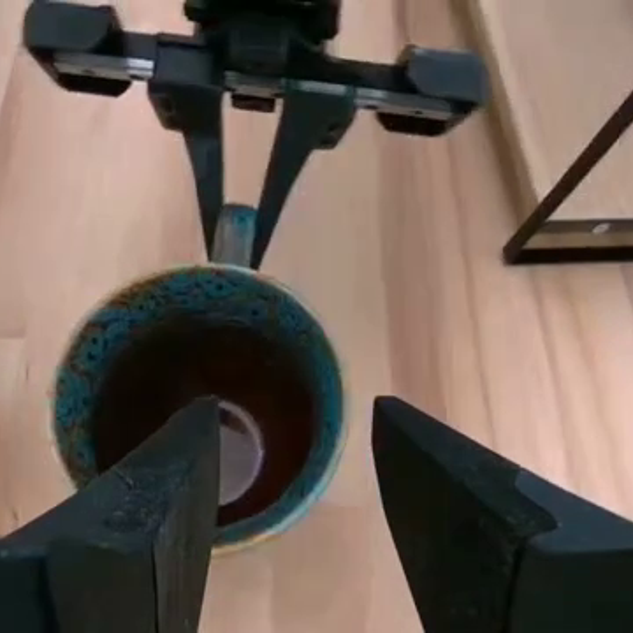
the dark mug left-right relation to gripper = Left
remaining TCP advance to the dark mug = 12.6 centimeters
